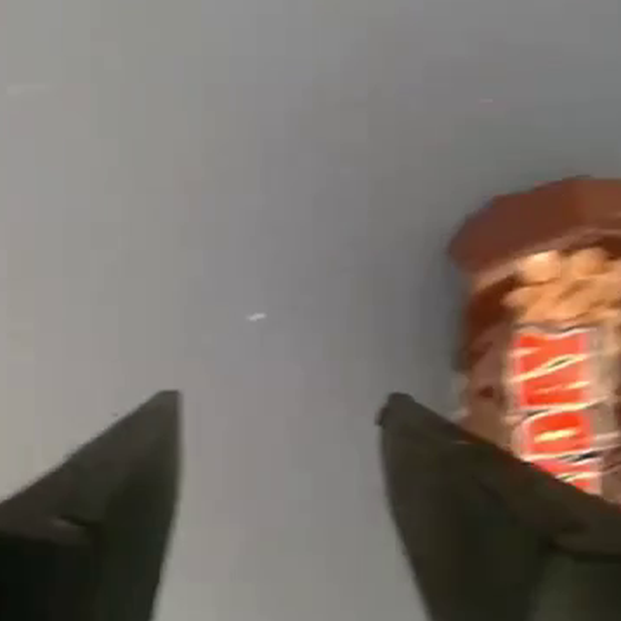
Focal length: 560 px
Q1. How far must I translate sideways so my jaws align with the brown wrapper in meters?
A1. right 0.049

Q2. From the camera, how far is the brown wrapper in meters? Leave out the unit.
A2. 0.098

